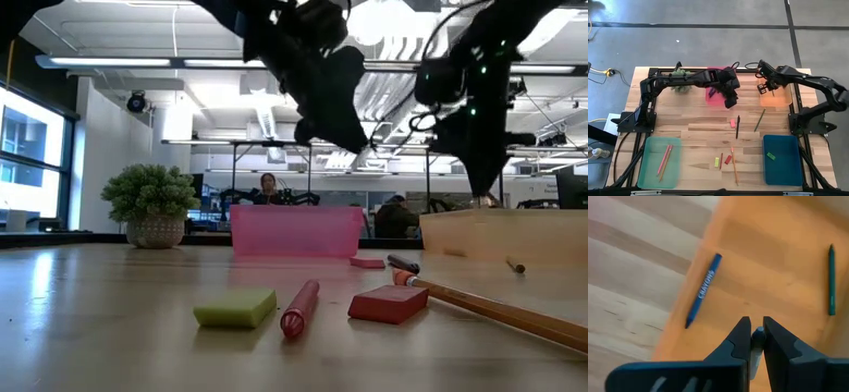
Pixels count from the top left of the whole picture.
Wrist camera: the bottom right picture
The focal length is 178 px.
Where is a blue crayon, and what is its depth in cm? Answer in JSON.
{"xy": [703, 289], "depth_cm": 19.0}
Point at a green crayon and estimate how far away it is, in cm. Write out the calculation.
Location: (831, 279)
Opposite edges: (831, 244), (831, 315)
Size in pixels = 315 - 244 = 71 px
Physical size: about 9.0 cm
Distance = focal length * physical size / size in pixels = 178 * 9.0 / 71 = 22.6 cm
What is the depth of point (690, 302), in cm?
19.6
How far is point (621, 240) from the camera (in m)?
0.179
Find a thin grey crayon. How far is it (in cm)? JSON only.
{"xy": [755, 340], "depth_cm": 9.4}
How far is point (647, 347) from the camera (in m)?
0.190
